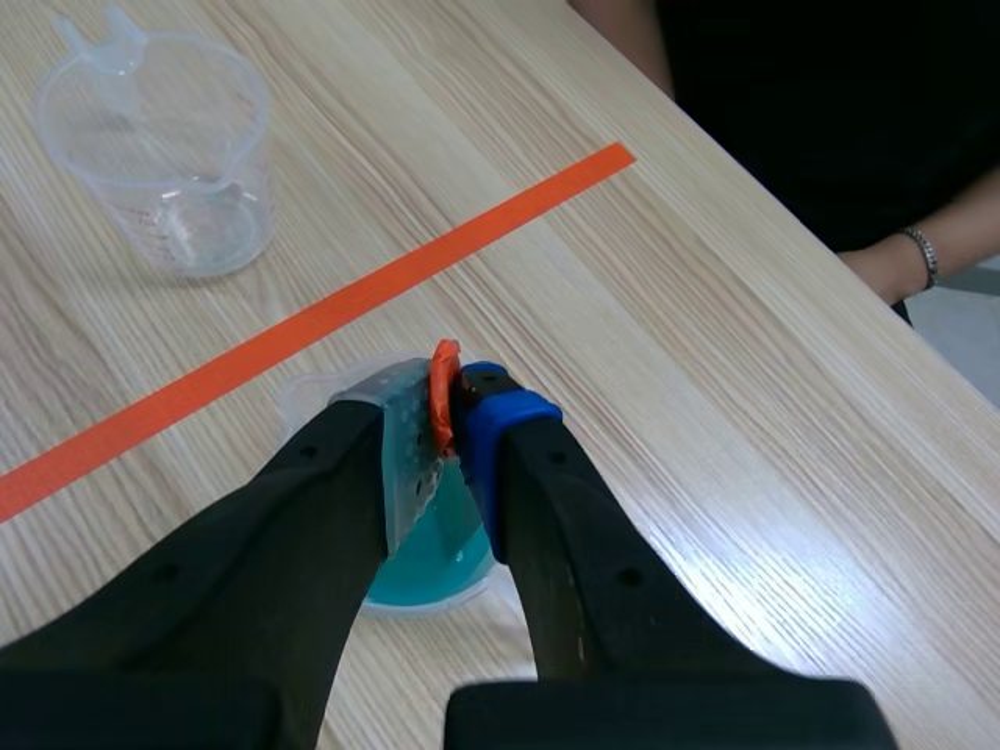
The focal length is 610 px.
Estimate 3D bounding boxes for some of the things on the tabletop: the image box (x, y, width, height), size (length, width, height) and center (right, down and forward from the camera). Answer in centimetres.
clear plastic cup: [36, 6, 236, 271]; [11.0, 9.1, 8.4]; [-15.8, -10.9, 30.9] cm

